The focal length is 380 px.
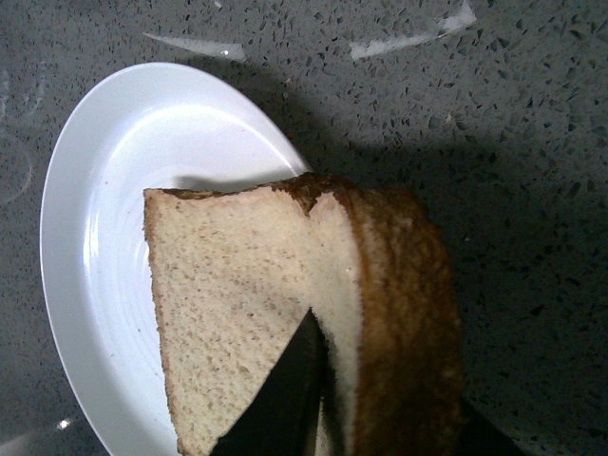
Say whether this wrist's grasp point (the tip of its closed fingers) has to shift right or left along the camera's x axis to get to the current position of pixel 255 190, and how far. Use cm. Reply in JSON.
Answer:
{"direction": "left", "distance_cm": 2.2}

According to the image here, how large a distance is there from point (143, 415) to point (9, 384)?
7.39 inches

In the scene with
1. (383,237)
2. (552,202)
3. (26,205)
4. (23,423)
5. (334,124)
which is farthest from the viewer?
(23,423)

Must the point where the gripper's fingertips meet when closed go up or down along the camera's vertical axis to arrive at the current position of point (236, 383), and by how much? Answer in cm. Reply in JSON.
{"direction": "down", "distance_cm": 2.7}

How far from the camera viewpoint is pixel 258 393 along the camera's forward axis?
6.8cm

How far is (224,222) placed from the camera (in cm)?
11.7

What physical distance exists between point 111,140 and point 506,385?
179mm

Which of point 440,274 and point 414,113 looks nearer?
point 440,274

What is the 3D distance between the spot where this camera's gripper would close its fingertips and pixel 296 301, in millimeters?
11

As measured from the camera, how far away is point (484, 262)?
0.103 meters

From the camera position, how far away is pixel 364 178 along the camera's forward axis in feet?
0.387

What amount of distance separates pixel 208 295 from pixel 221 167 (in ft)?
0.158

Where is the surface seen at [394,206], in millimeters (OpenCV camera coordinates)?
(17, -5, 72)

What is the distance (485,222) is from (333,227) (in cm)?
5.1

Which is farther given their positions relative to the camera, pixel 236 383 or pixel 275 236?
pixel 236 383

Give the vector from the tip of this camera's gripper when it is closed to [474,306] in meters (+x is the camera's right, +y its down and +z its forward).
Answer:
(0.040, -0.002, 0.005)

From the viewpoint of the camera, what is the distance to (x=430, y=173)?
0.352 ft

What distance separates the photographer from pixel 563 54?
0.088 m

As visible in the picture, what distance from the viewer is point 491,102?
0.317 feet

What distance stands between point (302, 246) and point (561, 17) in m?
0.081

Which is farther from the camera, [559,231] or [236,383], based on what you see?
[236,383]

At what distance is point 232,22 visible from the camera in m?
0.137

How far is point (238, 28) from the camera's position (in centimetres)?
13.5

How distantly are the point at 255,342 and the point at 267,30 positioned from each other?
0.340 ft

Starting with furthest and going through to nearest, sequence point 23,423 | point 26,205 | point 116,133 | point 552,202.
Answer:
1. point 23,423
2. point 26,205
3. point 116,133
4. point 552,202

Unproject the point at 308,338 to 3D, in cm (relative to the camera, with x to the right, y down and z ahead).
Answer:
(0.1, 2.3, 8.3)

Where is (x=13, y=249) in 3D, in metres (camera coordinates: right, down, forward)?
(-0.199, 0.012, 0.257)
